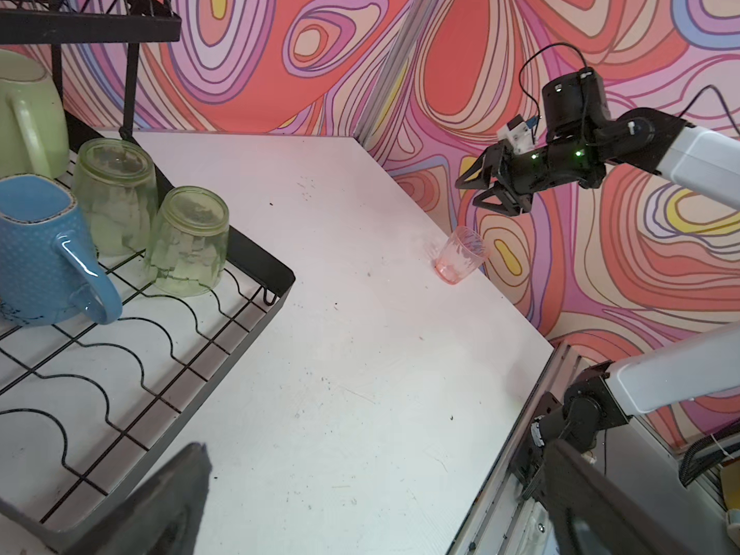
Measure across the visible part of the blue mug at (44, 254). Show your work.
Actual size ~ 11.8 cm
Edge pixels: (42, 176), (46, 323)
Size in pixels = sqrt((46 - 42)**2 + (323 - 176)**2) = 147 px
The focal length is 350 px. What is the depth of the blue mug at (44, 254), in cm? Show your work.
Distance from the camera = focal length * actual size / size in pixels = 350 * 11.8 / 147 = 28.1 cm
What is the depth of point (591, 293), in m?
0.735
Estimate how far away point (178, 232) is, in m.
0.344
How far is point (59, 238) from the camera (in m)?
0.269
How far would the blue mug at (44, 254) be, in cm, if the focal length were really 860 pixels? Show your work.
Distance from the camera = focal length * actual size / size in pixels = 860 * 11.8 / 147 = 69.0 cm
